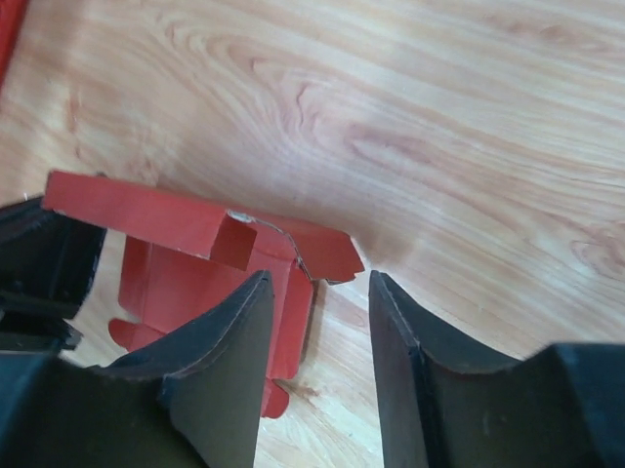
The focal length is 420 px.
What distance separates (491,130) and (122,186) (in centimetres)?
18.5

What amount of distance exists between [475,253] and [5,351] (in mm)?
240

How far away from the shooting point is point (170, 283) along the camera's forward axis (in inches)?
12.08

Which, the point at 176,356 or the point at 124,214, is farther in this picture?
the point at 124,214

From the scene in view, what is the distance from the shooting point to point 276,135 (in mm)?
259

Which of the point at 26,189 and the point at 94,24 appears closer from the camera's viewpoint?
the point at 94,24

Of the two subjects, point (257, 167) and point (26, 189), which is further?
point (26, 189)

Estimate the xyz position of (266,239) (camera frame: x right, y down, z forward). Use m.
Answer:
(-0.029, 0.003, 0.260)

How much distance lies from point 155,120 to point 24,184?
0.163m

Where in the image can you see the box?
(188,263)

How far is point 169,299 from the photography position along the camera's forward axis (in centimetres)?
30.8

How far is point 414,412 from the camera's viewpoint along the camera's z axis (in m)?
0.067

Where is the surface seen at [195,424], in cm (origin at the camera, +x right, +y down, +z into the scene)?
(-1.7, 2.8, 6.2)

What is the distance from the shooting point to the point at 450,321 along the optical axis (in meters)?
0.224

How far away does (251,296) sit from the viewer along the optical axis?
11.5 centimetres

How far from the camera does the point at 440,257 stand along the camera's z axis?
223 millimetres

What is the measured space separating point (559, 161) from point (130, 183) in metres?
0.207

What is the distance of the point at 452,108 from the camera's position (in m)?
0.214
